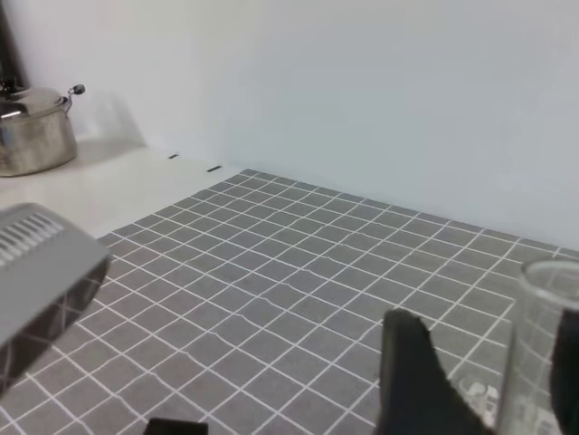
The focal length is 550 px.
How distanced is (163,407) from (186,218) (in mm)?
402

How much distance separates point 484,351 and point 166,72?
81.7cm

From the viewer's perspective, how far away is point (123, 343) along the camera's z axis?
1.903 ft

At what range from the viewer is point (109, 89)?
1.26m

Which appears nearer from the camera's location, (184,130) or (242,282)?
(242,282)

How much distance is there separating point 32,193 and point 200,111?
0.35m

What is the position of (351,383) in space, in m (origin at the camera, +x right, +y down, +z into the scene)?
(0.065, 0.136, 0.498)

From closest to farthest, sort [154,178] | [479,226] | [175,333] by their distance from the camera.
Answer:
[175,333] → [479,226] → [154,178]

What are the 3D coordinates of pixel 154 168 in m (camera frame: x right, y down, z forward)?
(-0.253, -0.131, 1.114)

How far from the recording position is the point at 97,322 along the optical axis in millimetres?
619

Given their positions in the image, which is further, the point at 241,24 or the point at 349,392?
the point at 241,24

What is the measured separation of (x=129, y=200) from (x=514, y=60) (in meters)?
0.64

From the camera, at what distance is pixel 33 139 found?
1143 millimetres

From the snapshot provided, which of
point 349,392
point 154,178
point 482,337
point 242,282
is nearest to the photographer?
point 349,392

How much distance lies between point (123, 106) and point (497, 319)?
0.97 meters

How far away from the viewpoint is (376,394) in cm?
48.4

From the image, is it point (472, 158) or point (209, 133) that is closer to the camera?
point (472, 158)

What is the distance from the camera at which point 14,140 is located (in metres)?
1.13

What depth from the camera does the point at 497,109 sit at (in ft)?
2.15

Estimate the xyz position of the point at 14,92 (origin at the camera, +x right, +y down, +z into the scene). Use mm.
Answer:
(-564, -298, 1183)

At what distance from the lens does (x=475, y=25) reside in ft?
2.08

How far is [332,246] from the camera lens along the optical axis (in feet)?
2.39

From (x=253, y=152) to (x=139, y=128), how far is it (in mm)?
372
